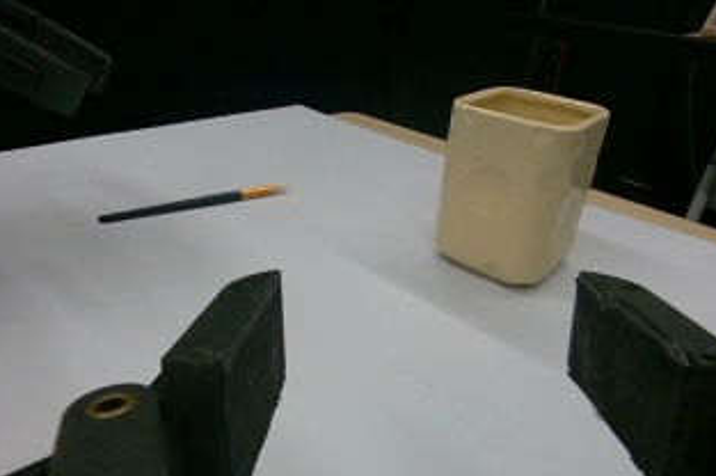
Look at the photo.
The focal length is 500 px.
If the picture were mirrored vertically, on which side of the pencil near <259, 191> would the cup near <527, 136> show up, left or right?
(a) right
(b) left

a

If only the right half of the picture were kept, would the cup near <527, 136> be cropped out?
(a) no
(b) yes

a

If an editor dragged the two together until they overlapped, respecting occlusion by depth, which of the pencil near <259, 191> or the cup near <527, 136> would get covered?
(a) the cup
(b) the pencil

b

